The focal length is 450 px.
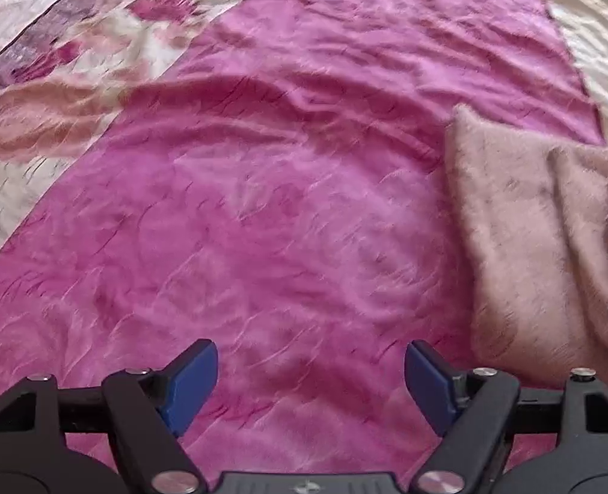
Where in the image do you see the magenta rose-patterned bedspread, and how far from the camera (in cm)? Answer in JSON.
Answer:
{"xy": [250, 179], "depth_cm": 28.9}

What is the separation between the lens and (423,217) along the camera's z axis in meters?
0.277

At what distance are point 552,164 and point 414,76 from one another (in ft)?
0.491

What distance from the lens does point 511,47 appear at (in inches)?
18.43

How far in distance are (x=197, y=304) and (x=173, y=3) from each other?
0.395m

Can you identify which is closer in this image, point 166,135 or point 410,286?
point 410,286

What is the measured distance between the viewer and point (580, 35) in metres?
0.535

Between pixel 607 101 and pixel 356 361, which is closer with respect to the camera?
pixel 356 361

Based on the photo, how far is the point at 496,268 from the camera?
8.26 inches

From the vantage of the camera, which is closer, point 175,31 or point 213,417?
point 213,417

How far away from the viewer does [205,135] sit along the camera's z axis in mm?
314

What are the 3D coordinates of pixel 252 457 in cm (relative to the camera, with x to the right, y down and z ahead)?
(-2.2, 9.2, 18.0)

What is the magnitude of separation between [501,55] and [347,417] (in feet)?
1.403

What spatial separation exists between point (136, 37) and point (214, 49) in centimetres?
8.8

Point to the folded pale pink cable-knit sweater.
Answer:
(580, 239)

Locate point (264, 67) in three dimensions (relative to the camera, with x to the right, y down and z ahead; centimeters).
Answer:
(-3.4, -15.3, 36.3)

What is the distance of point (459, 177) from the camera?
0.871 feet

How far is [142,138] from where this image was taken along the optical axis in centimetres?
30.6

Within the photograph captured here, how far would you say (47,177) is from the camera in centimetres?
27.0
